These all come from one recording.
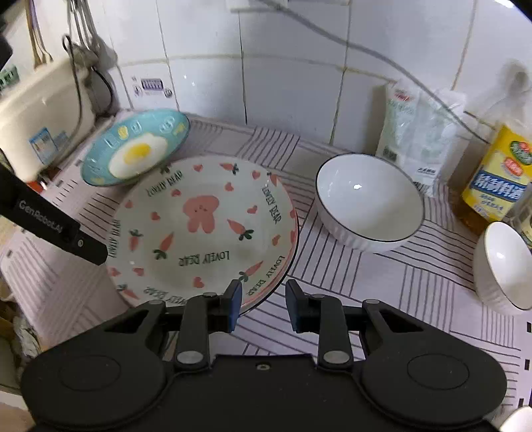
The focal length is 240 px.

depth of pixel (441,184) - 32.0cm
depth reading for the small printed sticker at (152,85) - 40.6cm
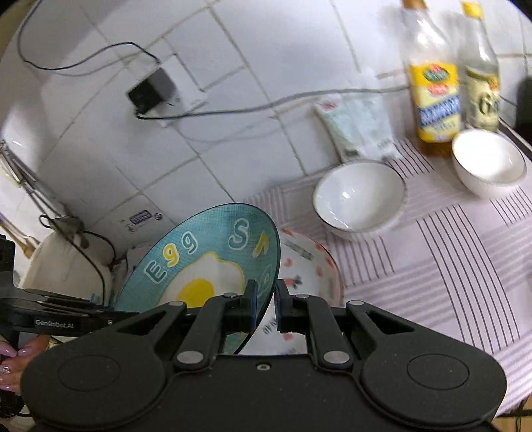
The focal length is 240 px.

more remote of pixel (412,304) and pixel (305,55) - Pixel (305,55)
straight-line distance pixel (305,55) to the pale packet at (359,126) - 13.3cm
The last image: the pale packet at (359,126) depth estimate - 32.2cm
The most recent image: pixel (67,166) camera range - 38.7cm
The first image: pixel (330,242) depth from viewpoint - 26.8cm
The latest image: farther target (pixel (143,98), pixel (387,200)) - Pixel (387,200)
